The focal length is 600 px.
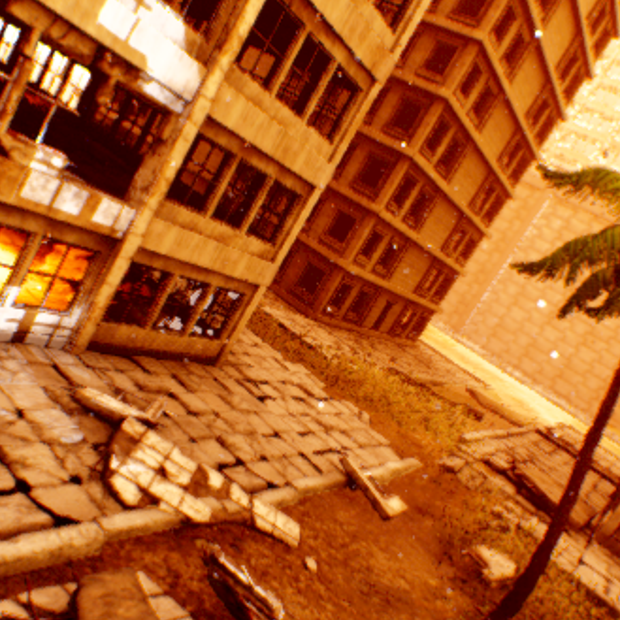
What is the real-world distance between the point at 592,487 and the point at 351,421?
15373mm

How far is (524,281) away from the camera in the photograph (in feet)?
214

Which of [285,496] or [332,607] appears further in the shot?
[285,496]

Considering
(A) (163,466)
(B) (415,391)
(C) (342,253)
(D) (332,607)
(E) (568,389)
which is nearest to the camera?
(D) (332,607)

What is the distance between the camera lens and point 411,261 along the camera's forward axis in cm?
3675

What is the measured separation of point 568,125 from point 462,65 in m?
51.9

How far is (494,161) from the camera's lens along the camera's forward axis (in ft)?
121

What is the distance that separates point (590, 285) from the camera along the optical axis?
10.5m

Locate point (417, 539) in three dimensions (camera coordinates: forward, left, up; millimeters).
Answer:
(14023, -2541, -5494)

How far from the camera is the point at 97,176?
48.5ft

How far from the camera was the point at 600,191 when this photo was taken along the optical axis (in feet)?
35.6

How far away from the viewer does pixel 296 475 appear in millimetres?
13115

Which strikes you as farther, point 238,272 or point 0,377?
point 238,272

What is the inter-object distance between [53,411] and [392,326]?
103 feet

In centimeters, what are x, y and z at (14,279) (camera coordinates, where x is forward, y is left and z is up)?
(1109, 545, 52)

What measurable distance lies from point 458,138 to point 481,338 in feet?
123

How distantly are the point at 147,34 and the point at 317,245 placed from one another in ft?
70.3

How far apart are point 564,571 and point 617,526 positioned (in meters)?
5.47

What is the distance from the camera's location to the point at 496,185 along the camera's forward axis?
40177 mm

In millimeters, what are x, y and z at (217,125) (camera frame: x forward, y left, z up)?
(12736, 1923, 3776)

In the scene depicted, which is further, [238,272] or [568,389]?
[568,389]

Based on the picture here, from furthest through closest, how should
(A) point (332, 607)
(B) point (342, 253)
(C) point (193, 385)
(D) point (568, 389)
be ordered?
1. (D) point (568, 389)
2. (B) point (342, 253)
3. (C) point (193, 385)
4. (A) point (332, 607)

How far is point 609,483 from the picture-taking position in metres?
32.1
